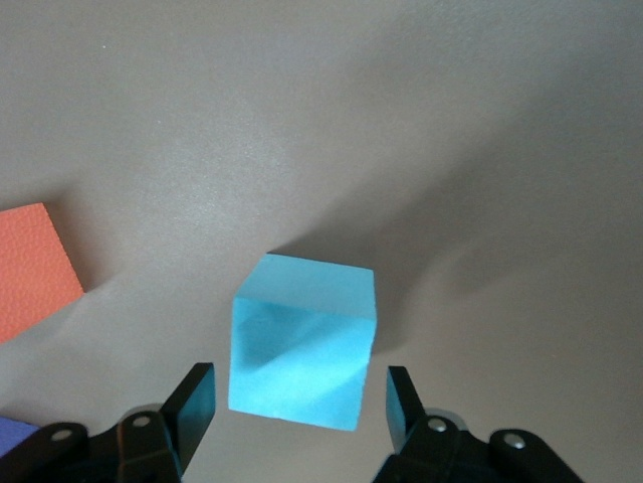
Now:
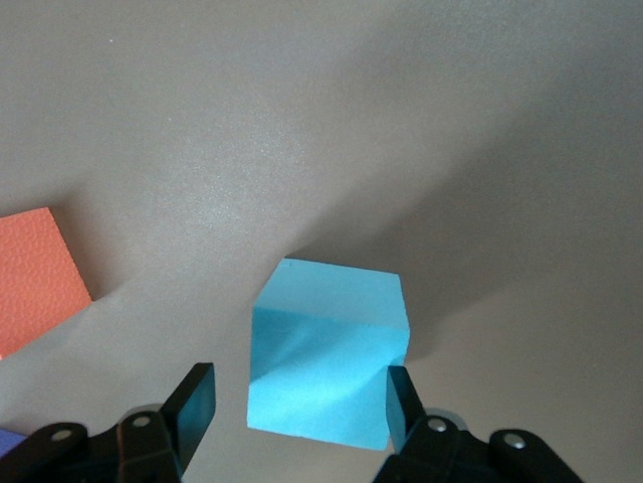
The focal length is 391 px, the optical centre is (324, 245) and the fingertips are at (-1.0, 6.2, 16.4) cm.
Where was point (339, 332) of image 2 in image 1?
[312, 322]
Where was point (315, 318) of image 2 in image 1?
[291, 309]
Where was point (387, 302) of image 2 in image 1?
[359, 294]
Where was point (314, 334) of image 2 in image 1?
[290, 323]
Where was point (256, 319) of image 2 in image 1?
[237, 310]
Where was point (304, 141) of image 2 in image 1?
[286, 144]
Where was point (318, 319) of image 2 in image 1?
[294, 309]
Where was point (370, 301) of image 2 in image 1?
[343, 293]
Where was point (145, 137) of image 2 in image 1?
[135, 138]
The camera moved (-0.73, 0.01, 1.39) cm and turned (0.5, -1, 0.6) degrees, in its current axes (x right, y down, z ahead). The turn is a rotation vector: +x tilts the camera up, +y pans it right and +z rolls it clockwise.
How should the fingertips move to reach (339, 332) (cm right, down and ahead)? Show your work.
In image 1: (312, 322)
Lens distortion: small
With the camera's turn undone = (312, 322) rotated by (-0.5, 1, -0.6) degrees = (320, 326)
Shift in x = 320 - 339 = -19 px
Pixels from centre = 320 - 324 = -4 px
Depth = (focal length · move right - pixels from centre · move ahead) / shift = (391 · (-0.73) - (-4) · 1.39) / (-19) = (-285.43 - (-5.56)) / (-19) = -279.87 / (-19) = 14.7 cm
Right of the camera = (x - centre x) · depth / focal length = (339 - 324) · 14.7 / 391 = 0.6 cm
Down from the camera = (y - centre y) · depth / focal length = (332 - 245) · 14.7 / 391 = 3.3 cm
From the fingertips = (right, down, depth) - fingertips = (0.6, 3.3, 14.7) - (-1.0, 6.2, 16.4) = (1.6, -2.9, -1.7) cm
Between the fingers? no
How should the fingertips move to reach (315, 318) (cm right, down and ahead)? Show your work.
In image 1: (291, 309)
Lens distortion: small
With the camera's turn undone = (291, 309) rotated by (-0.5, 1, -0.6) degrees = (299, 313)
Shift in x = 299 - 315 = -16 px
Pixels from centre = 299 - 324 = -25 px
Depth = (focal length · move right - pixels from centre · move ahead) / shift = (391 · (-0.73) - (-25) · 1.39) / (-16) = (-285.43 - (-34.75)) / (-16) = -250.68 / (-16) = 15.7 cm
Right of the camera = (x - centre x) · depth / focal length = (315 - 324) · 15.7 / 391 = -0.4 cm
Down from the camera = (y - centre y) · depth / focal length = (318 - 245) · 15.7 / 391 = 2.9 cm
From the fingertips = (right, down, depth) - fingertips = (-0.4, 2.9, 15.7) - (-1.0, 6.2, 16.4) = (0.6, -3.3, -0.7) cm
Between the fingers? no
